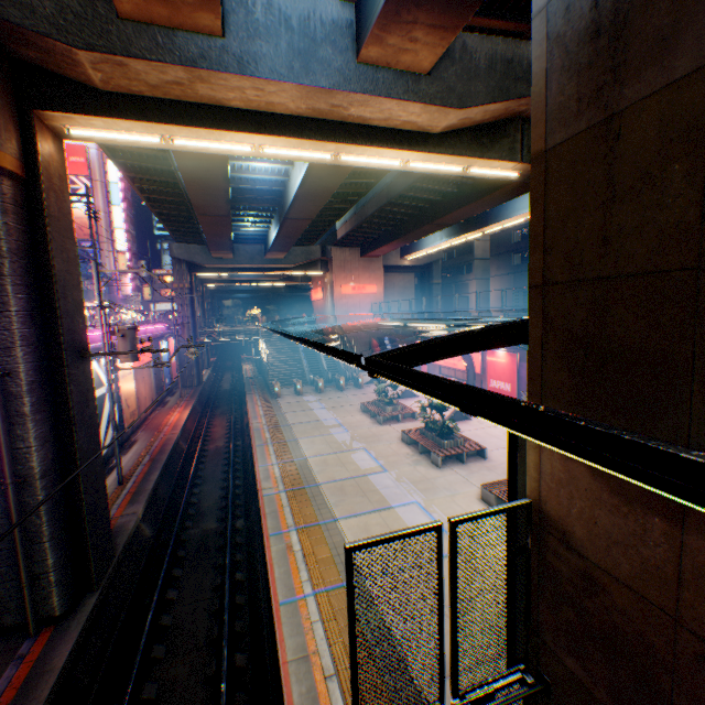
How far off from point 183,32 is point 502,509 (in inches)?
448

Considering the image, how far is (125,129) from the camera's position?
9375 millimetres

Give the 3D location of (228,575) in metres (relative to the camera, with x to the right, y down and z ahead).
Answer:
(-3.98, 7.16, 11.31)

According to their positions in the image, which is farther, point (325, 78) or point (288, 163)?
point (288, 163)

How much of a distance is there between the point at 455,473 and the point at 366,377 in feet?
80.7

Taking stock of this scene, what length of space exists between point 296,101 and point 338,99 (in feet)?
3.71

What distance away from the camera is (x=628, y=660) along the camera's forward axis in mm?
3498

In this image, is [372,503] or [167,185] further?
[167,185]

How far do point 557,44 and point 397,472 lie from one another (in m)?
15.1

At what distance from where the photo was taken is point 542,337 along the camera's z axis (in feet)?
13.8

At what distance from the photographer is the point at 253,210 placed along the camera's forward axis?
26.5m

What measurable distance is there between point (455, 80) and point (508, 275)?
43029 mm

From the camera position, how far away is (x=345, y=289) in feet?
139

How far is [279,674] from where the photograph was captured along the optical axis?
7836 mm

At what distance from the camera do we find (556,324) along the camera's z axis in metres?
4.00

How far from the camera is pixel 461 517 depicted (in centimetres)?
415

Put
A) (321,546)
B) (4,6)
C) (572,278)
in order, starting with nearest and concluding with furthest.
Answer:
(572,278)
(4,6)
(321,546)

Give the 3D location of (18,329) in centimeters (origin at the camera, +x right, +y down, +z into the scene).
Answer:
(-765, -52, 806)

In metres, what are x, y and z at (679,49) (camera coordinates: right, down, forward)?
(2.55, -2.37, 2.76)

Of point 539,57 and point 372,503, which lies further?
point 372,503

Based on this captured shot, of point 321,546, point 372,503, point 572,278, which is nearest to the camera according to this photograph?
point 572,278

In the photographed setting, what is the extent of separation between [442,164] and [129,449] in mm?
21760

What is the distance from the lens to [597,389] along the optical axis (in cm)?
359
